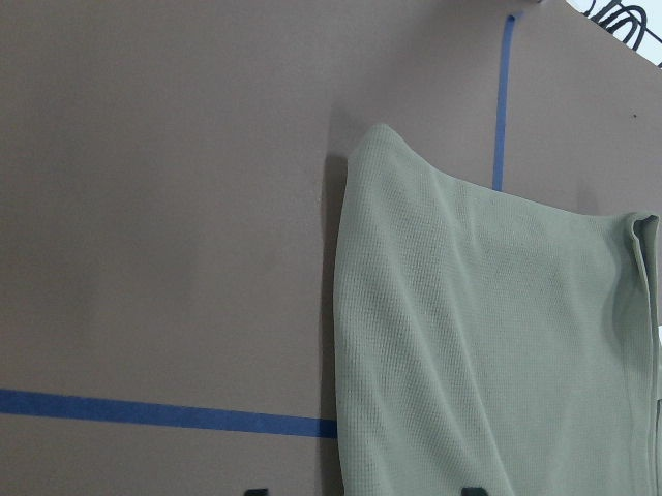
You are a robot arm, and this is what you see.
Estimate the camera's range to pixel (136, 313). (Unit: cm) That's 23.8 centimeters.
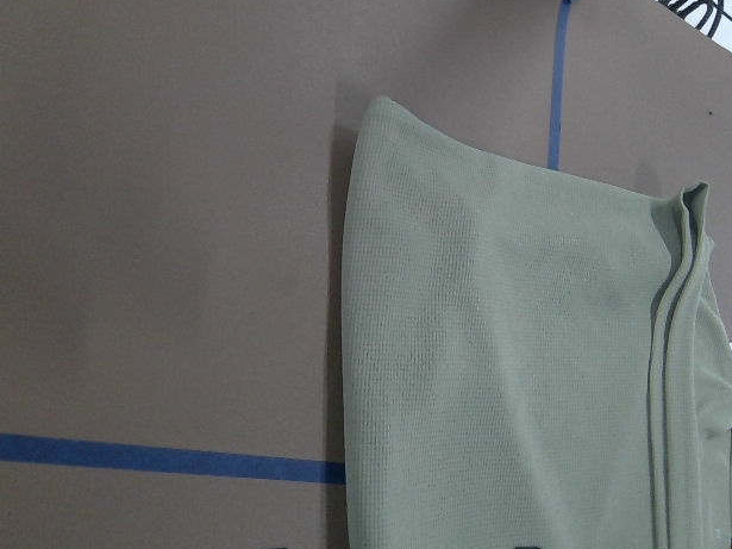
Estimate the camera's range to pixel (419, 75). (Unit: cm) That's 33.6 centimeters.
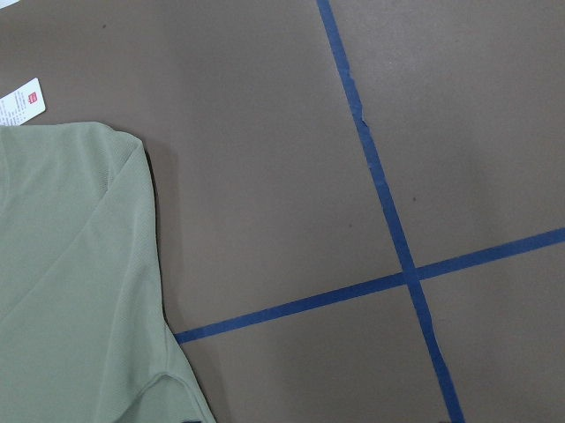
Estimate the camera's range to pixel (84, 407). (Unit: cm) That's 39.1 centimeters.
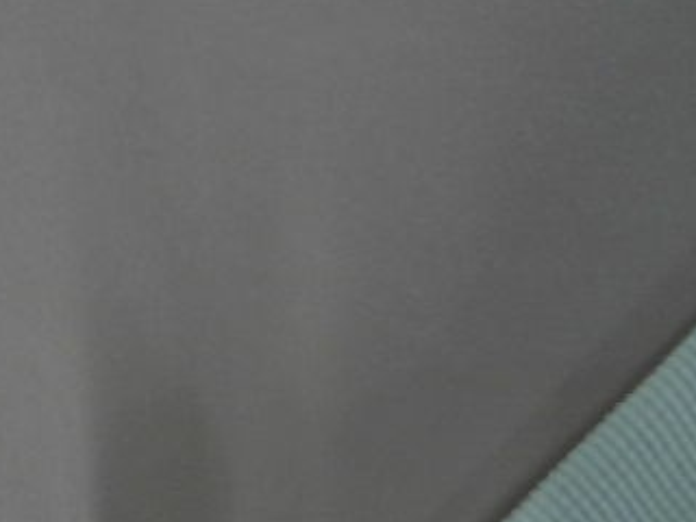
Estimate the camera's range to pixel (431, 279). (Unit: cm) That's 14.8 centimeters.
